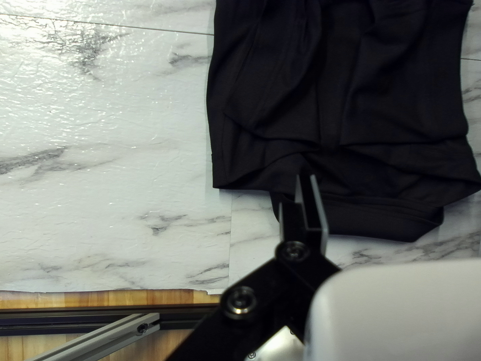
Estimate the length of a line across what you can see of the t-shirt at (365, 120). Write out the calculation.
Actual size ≈ 27.7 cm
Edges: (208, 120), (466, 120)
Size in pixels = 466 - 208 = 258 px
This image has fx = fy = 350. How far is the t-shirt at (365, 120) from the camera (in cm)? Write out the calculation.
Depth = focal length · actual size / size in pixels = 350 · 27.7 / 258 = 37.6 cm
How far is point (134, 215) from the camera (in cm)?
37.1
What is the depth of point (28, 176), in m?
0.35
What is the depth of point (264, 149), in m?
0.36
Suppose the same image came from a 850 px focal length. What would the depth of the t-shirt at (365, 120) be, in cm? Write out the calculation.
Depth = focal length · actual size / size in pixels = 850 · 27.7 / 258 = 91.3 cm
